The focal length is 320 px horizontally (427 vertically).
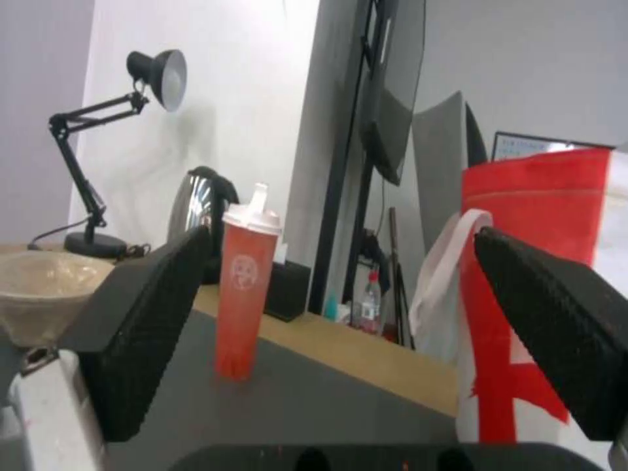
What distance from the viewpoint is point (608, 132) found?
2281 millimetres

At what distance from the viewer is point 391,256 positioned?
279.5cm

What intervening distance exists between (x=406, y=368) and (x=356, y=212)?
870 millimetres

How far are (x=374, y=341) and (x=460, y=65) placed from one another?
2463mm

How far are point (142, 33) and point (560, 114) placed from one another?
2768 mm

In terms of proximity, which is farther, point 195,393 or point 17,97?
point 17,97

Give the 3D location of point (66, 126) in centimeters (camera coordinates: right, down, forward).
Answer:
(-69.7, -23.1, 88.0)

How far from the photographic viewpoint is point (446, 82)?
8.725 ft

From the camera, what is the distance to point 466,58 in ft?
8.588

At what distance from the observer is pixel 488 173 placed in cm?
30.9

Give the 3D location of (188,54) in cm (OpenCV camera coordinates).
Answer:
(-41.8, -44.8, 103.6)

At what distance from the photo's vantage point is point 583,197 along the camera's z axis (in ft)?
0.752

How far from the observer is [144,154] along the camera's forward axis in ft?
3.575

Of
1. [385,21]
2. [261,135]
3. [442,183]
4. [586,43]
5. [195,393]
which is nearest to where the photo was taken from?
[195,393]

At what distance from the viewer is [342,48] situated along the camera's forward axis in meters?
1.101

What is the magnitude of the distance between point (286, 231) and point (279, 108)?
0.886ft

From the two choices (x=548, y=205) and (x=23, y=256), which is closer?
(x=548, y=205)

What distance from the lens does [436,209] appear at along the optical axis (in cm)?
186.9

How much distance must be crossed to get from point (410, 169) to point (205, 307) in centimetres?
254.1

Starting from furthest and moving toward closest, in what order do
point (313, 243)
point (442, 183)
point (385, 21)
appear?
point (442, 183) > point (313, 243) > point (385, 21)

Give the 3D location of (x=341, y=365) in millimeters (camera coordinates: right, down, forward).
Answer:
(50, 187, 614)

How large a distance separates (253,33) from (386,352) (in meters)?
0.783

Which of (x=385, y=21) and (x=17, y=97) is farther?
(x=17, y=97)
